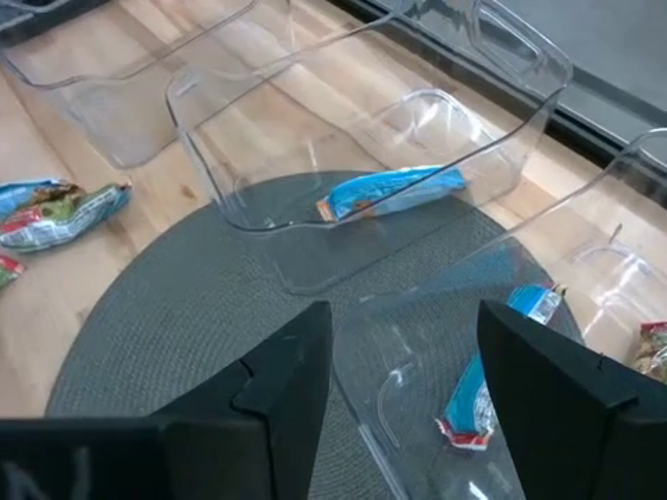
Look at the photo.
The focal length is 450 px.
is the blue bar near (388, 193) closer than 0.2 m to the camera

No.

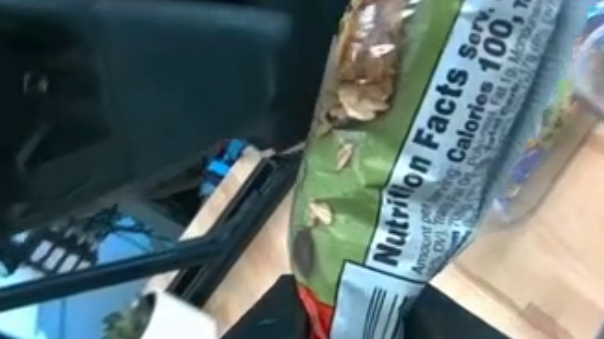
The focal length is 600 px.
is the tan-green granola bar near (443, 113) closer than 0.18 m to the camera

Yes.

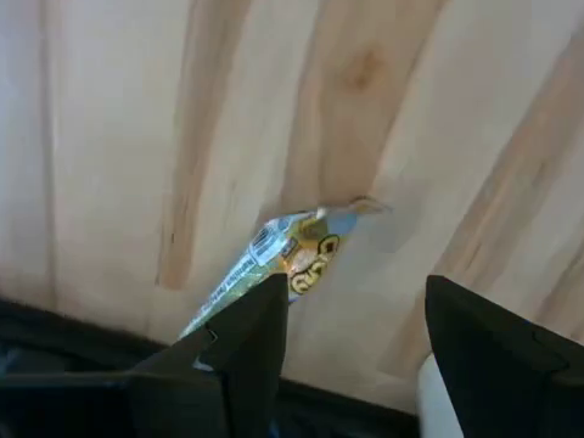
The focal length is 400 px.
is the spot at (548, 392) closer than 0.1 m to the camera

Yes.

